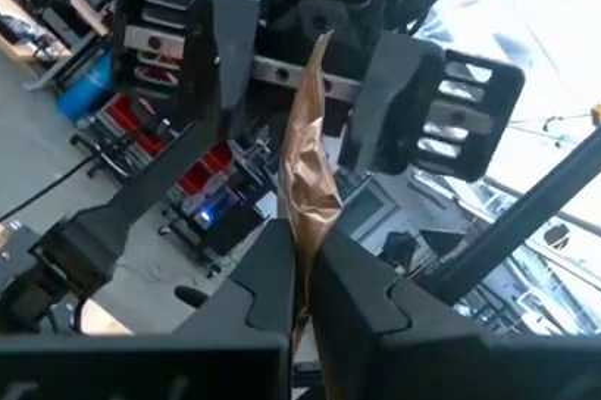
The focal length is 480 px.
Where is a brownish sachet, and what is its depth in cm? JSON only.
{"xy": [307, 196], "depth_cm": 9.6}
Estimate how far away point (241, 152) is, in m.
3.98
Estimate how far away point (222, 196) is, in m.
3.96
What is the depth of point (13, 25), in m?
1.71
